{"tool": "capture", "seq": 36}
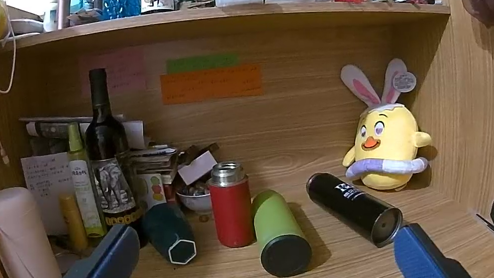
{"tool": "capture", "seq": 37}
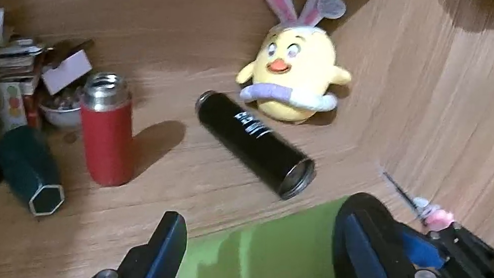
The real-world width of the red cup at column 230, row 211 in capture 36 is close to 6 centimetres.
